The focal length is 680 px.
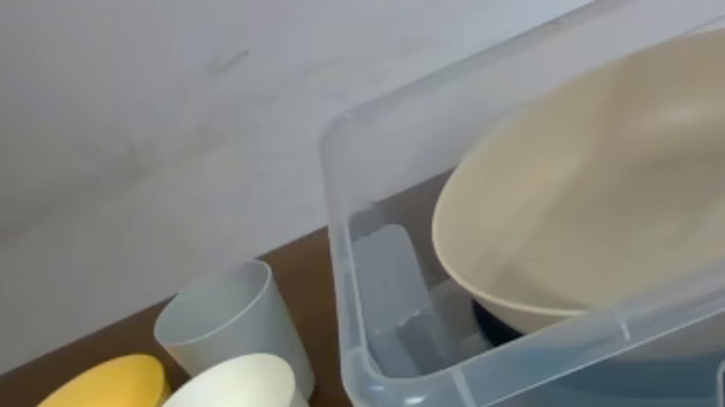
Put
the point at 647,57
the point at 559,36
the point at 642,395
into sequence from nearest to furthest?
the point at 642,395, the point at 647,57, the point at 559,36

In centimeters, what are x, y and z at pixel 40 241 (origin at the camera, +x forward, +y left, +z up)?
(61.3, 29.0, -3.6)

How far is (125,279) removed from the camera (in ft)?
2.08

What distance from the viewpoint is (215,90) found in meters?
0.58

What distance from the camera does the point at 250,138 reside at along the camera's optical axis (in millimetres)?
600

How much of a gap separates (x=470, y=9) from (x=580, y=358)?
467mm

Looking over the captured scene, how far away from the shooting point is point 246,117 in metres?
0.59

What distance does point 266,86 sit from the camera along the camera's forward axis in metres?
0.59

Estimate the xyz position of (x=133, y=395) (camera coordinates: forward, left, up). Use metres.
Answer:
(0.446, 0.153, -0.129)

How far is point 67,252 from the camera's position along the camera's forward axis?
0.62 meters

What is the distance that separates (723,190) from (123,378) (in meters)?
0.38

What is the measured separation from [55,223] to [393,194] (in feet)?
1.19

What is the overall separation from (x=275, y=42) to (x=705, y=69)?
0.35 m

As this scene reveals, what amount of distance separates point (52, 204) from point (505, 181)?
43.3 cm

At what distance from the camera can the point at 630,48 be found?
39.4cm

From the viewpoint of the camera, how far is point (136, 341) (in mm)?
589

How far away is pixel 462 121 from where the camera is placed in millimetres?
398

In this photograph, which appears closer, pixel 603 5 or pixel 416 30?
pixel 603 5

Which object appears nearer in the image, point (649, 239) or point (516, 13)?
point (649, 239)

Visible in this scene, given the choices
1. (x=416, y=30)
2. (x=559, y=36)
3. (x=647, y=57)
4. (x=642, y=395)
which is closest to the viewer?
(x=642, y=395)

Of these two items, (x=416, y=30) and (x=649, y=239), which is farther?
(x=416, y=30)

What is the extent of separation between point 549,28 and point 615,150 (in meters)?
0.09

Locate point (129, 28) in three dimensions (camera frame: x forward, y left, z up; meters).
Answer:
(0.560, 0.186, 0.139)
